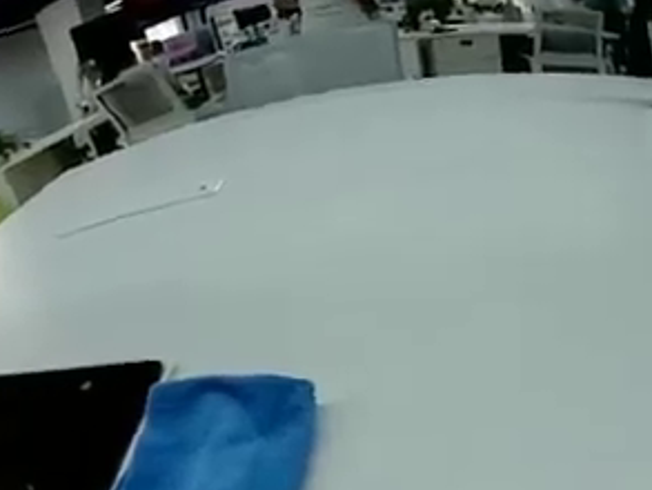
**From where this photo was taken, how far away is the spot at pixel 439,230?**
39.2 cm

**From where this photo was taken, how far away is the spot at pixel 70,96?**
485.9 cm

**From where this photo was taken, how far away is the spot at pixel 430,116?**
74.0 cm

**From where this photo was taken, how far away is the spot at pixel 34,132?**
454.3 cm

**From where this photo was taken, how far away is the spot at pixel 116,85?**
211.9 cm

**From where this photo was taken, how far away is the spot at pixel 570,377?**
22.4 cm

